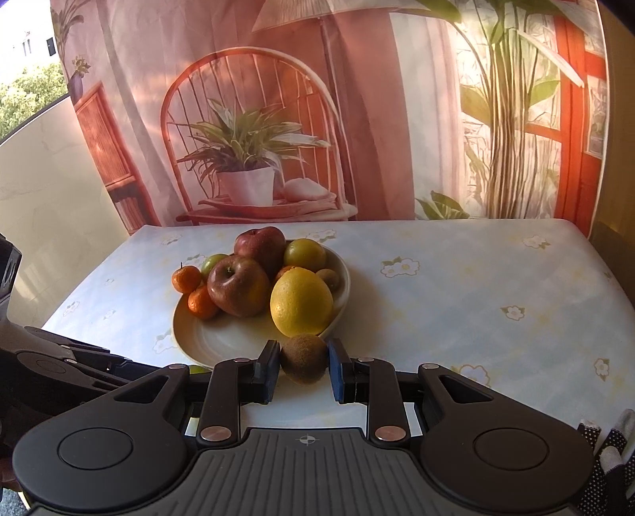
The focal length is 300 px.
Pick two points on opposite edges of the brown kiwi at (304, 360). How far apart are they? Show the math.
Real span ≈ 2.3 cm
Edges: (304, 334), (304, 384)
Span in pixels = 384 - 334 = 50 px
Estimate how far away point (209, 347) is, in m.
0.292
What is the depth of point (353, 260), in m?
0.362
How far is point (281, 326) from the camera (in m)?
0.256
